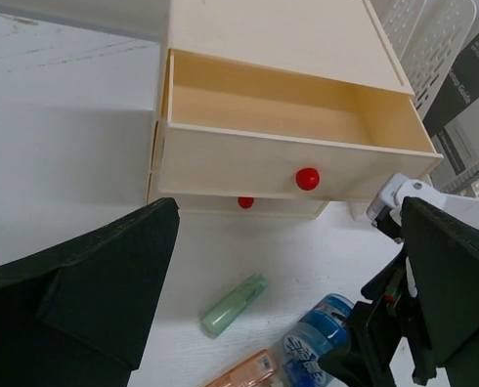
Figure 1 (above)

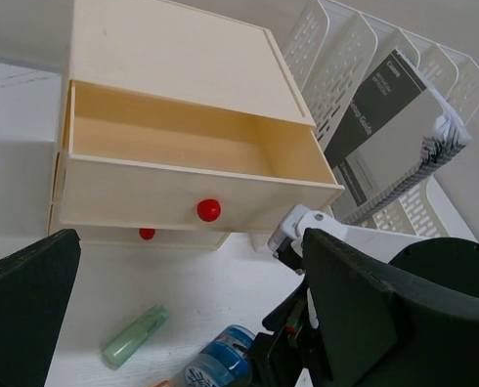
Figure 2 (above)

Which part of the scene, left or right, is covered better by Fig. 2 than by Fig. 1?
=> right
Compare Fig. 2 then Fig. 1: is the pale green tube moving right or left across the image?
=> right
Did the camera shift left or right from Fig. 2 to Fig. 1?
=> left
